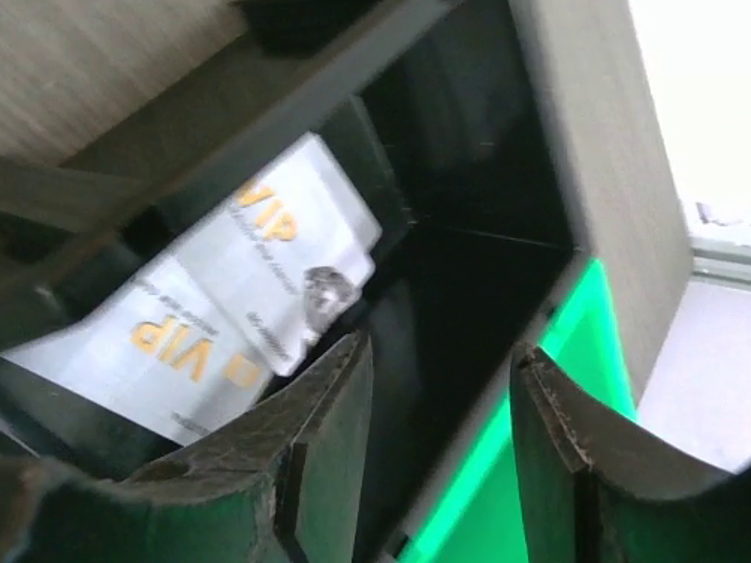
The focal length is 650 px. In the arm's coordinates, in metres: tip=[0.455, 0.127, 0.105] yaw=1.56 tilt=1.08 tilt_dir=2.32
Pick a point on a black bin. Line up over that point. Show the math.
Black bin: at (469, 104)
Spot straight below the gripper: (220, 297)
Gap right in the picture ≈ 0.063 m
Gap up in the picture ≈ 0.058 m
Picture right, in the arm's axes = (cos(yaw), sin(yaw)) = (cos(1.56), sin(1.56)) = (0.011, 1.000)
Picture up, in the arm's axes = (-sin(yaw), cos(yaw)) = (-1.000, 0.011)
Move = gap right * picture right + gap up * picture up = 0.063 * (0.011, 1.000) + 0.058 * (-1.000, 0.011) = (-0.057, 0.064) m
Goal = tip + move = (0.455, 0.127) + (-0.057, 0.064) = (0.398, 0.191) m
Length of the move = sqrt((-0.057)^2 + 0.064^2) = 0.086 m
Lined up to begin with (within 0.02 m)? 0.086 >= 0.02, so no
